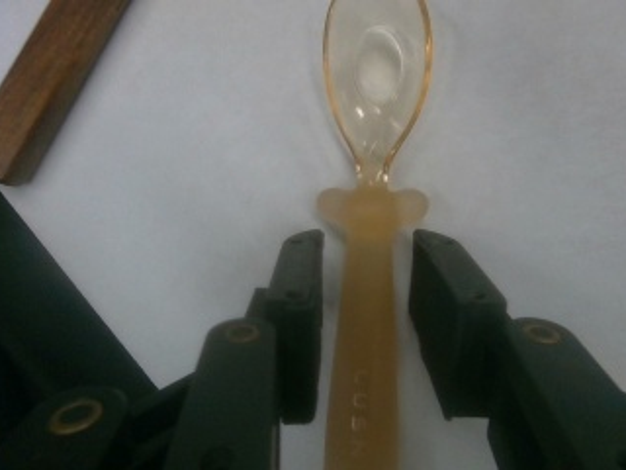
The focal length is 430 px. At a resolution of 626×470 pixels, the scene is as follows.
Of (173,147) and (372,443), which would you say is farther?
(173,147)

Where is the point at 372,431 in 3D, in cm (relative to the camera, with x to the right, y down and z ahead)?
(1.2, 3.8, 8.2)

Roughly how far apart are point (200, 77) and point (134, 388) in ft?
0.296

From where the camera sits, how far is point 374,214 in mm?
100

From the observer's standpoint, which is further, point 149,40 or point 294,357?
point 149,40

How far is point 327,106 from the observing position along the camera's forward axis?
11.6 centimetres

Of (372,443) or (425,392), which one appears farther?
(425,392)

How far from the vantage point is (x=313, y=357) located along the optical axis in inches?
2.87

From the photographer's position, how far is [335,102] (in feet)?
0.375

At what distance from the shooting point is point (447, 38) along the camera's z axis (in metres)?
0.113

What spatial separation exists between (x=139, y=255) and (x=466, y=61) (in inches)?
4.13

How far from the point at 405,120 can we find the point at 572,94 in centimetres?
4.4

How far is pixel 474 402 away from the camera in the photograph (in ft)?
0.236

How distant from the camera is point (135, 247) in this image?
123 mm

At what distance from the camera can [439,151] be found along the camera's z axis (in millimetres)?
112

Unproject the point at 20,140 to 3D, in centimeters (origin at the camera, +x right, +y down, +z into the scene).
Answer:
(-7.9, -2.6, 11.8)

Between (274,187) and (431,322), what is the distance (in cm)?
5.9
